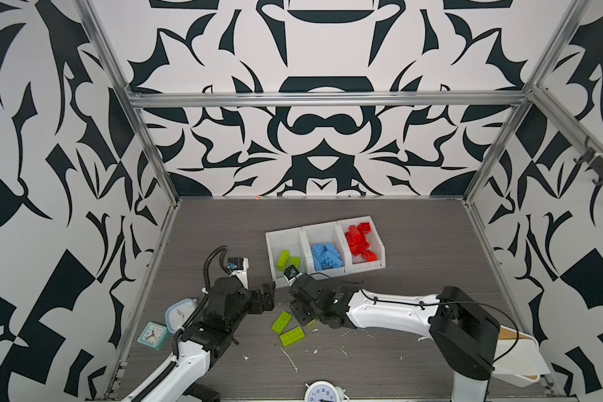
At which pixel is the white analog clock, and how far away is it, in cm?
(323, 400), 76.2 cm
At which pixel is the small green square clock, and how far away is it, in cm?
(155, 333), 87.4 cm
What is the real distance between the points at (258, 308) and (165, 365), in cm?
26.6
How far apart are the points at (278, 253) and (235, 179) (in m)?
0.37
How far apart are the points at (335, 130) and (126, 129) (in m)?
0.68
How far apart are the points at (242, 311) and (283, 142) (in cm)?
62.6
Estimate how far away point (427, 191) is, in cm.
128.6
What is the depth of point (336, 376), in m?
0.82
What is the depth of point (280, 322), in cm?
91.1
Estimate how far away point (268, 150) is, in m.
1.13
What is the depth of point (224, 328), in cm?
64.3
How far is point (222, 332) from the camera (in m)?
0.62
